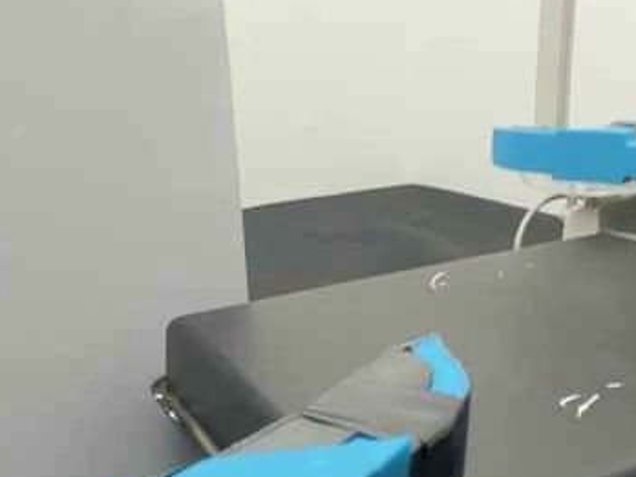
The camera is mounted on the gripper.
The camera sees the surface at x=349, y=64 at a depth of 1.47 m.
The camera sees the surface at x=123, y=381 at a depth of 0.51 m.
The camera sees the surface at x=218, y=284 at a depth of 0.54 m.
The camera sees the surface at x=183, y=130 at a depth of 0.51 m.
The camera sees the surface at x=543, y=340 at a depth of 0.46 m.
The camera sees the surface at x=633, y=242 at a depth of 0.63 m.
